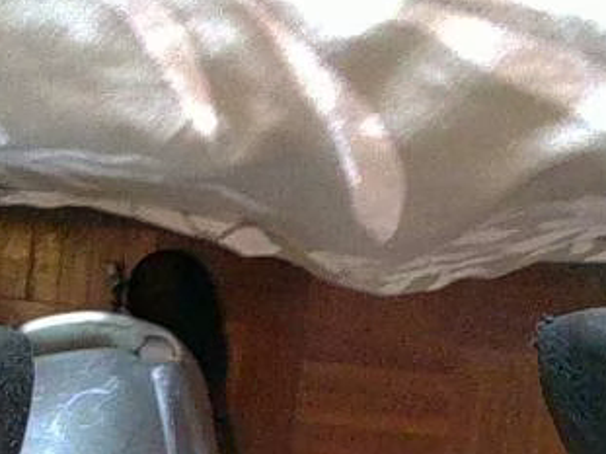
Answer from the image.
Query: Give the depth of point 228,160 relative to the camera. Use inches. Digits only.
Result: 9.7
Query: What's the range from the camera to point 271,168, in inches? Digits only.
Result: 9.9
Query: Quick one: depth of point 123,30, in inches? Digits only.
Result: 8.7
Query: Which sits in front relative to the camera, point 94,291 or point 145,106?
Result: point 145,106
Query: Depth reading at point 579,108, in inches? Digits only.
Result: 9.4
Query: Camera-to-point 575,20 range, in inches? Digits only.
Result: 8.9
Query: Estimate how far point 145,106 lies from point 271,168 in the physical scene. Use inches. Digits only.
Result: 1.7
